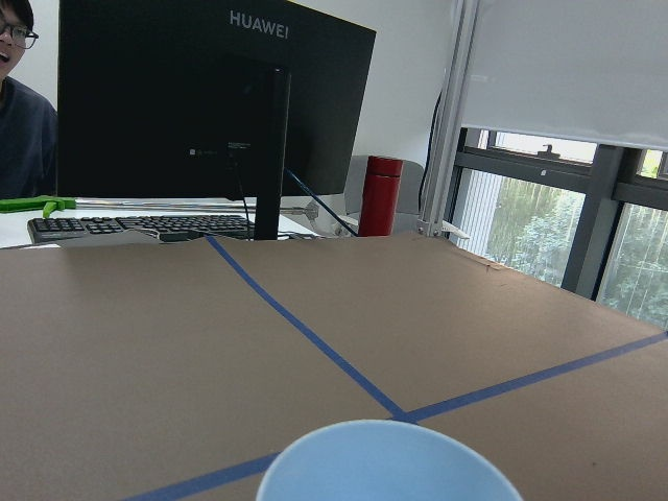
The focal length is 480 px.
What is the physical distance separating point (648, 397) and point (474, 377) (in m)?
0.146

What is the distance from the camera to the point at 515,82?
2.098 metres

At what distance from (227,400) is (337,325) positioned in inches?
6.02

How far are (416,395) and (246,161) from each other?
21.35 inches

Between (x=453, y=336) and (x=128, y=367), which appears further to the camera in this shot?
(x=453, y=336)

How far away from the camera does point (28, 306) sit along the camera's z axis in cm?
39.6

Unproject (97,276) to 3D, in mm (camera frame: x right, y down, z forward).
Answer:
(-235, 27, 477)

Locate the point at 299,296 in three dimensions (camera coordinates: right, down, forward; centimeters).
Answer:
(-3.6, 5.0, 49.5)

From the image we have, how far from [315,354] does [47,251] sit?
1.112 ft

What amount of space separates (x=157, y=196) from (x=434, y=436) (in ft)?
1.984

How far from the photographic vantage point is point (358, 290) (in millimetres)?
534

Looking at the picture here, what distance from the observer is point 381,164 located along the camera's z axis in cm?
82.6

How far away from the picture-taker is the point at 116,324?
387 millimetres

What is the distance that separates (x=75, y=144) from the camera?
0.613 meters

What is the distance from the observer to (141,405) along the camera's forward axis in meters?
0.294

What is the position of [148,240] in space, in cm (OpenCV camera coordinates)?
(-27.4, -1.2, 71.2)

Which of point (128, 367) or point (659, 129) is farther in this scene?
point (659, 129)

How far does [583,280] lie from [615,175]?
17.26 inches

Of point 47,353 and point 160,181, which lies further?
point 160,181

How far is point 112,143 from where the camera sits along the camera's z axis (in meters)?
0.641

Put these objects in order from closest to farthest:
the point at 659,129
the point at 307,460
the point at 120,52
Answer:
1. the point at 307,460
2. the point at 120,52
3. the point at 659,129

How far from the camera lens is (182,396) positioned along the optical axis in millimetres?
309

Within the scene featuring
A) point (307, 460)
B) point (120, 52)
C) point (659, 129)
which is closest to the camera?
point (307, 460)
